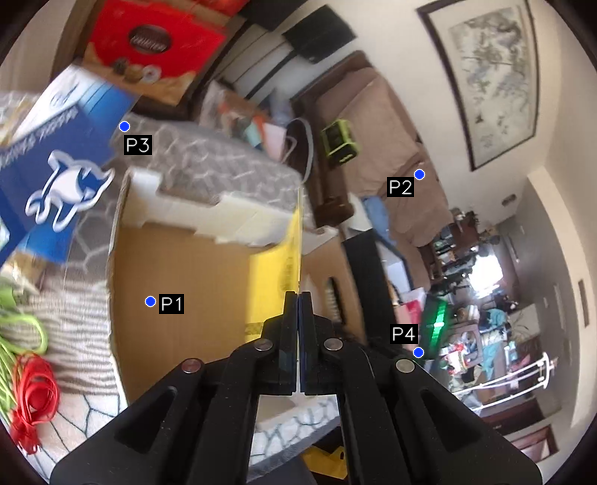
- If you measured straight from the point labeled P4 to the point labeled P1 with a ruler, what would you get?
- 23.4cm
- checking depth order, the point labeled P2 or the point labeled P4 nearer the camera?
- The point labeled P4
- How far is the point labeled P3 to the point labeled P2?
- 148.8cm
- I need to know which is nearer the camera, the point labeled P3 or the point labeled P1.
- The point labeled P1
